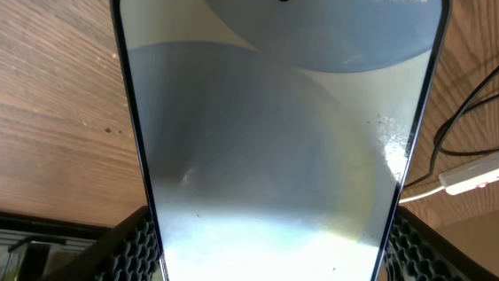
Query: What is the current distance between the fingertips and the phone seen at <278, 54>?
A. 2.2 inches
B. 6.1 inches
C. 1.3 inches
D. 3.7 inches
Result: A.
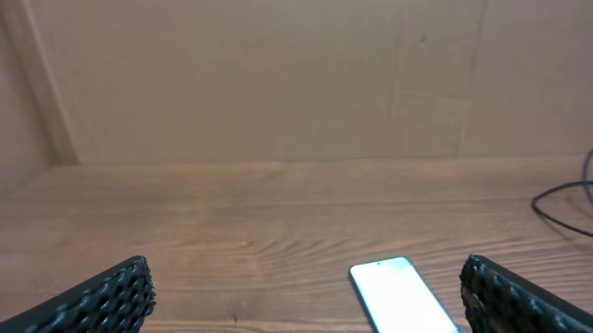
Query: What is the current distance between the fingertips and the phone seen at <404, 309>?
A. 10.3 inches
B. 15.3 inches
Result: A.
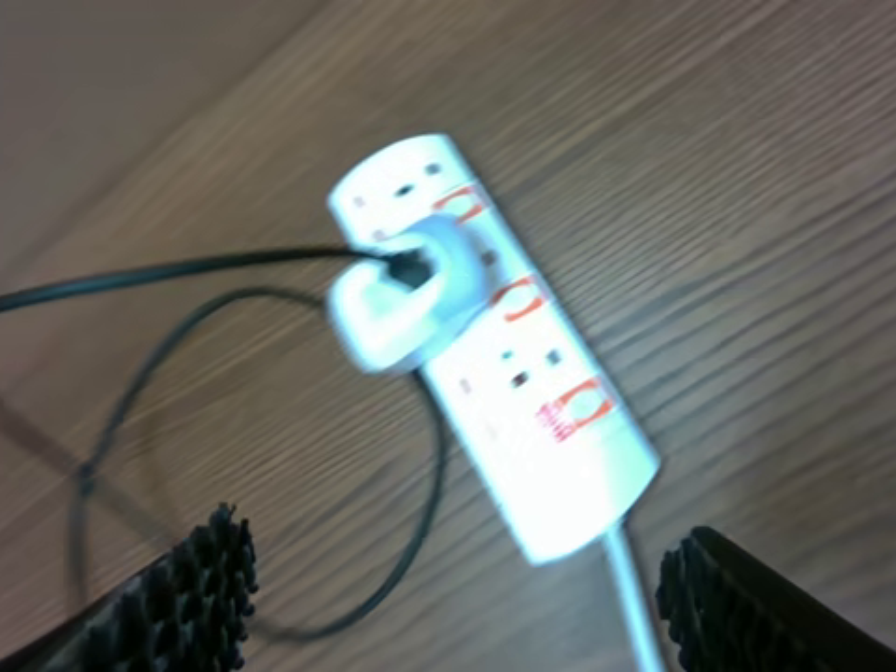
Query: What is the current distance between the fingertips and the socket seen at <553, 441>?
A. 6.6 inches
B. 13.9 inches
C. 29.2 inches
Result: A.
